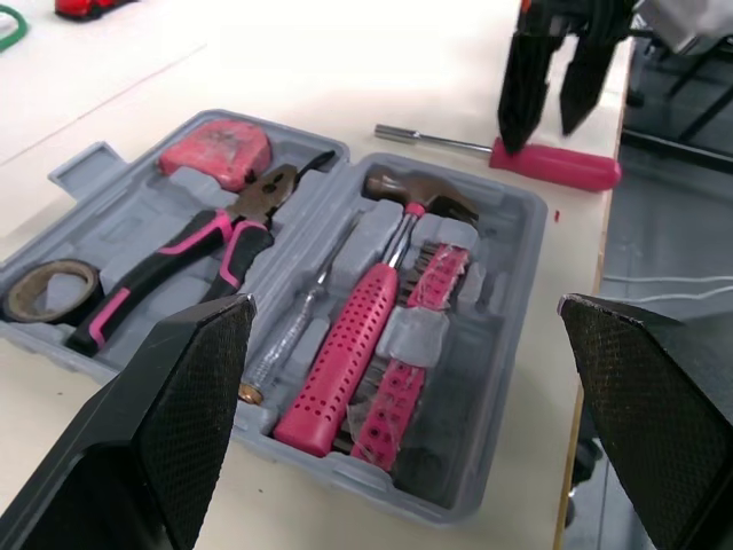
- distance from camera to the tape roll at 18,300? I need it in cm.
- The camera is 21.4 centimetres from the tape roll at 18,300.
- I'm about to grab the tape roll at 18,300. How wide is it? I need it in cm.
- I'd say 4.5 centimetres.
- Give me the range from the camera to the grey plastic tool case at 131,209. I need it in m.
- Its depth is about 0.265 metres.
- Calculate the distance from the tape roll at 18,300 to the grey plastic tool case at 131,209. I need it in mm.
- Approximately 78 millimetres.
